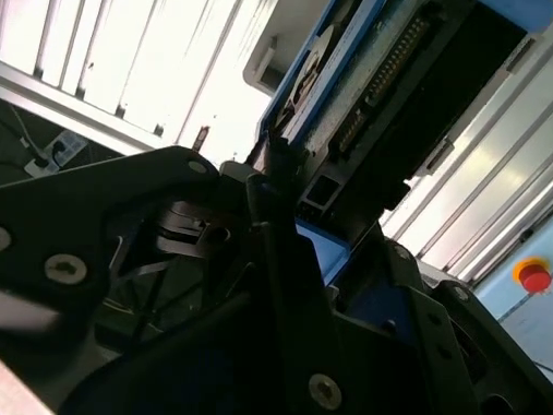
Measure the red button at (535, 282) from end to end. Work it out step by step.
Physical size: about 2.9 cm
Edges: (535, 264), (535, 292)
Size in the image = 292 - 264 = 28 px
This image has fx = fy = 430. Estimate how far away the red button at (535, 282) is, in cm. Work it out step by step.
Depth = focal length * physical size / size in the image = 430 * 2.9 / 28 = 44.5 cm
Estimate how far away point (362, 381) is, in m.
0.077
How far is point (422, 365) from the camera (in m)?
0.081
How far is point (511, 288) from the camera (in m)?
0.481
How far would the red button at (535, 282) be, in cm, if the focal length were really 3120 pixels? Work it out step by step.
Depth = focal length * physical size / size in the image = 3120 * 2.9 / 28 = 323.1 cm
